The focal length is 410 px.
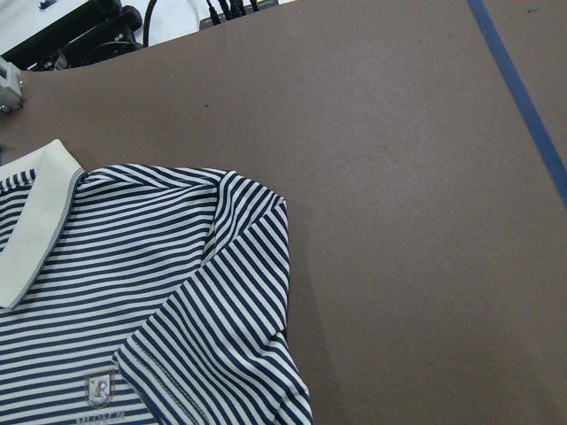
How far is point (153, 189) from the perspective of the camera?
0.300m

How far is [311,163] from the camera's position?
28.6cm

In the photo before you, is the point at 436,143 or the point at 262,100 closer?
the point at 436,143

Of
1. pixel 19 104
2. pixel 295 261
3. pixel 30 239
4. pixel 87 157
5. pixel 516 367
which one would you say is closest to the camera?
pixel 516 367

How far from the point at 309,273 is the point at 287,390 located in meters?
0.070

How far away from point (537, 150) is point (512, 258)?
7.4 centimetres

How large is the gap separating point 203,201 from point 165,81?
12.1 centimetres

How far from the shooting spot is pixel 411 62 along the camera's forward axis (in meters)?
0.298

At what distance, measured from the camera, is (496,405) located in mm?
215

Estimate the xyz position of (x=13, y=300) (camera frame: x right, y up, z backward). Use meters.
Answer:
(-0.186, -0.061, -0.280)

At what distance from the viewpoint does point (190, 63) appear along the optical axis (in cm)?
33.8

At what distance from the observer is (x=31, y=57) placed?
1.449ft

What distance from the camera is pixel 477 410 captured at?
0.708 ft

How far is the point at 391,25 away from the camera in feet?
1.025

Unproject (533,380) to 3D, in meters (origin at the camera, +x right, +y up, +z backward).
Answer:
(0.132, -0.089, -0.216)

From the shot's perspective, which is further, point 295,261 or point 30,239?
point 30,239

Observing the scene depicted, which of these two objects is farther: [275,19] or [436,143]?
[275,19]

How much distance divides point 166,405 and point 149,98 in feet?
0.752

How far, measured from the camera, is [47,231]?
297 mm

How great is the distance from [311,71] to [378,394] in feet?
0.745

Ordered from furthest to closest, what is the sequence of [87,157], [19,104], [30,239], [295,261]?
[19,104] > [87,157] > [30,239] > [295,261]

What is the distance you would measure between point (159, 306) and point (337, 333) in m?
0.117

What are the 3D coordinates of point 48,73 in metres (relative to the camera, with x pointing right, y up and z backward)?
(-0.206, 0.120, -0.356)
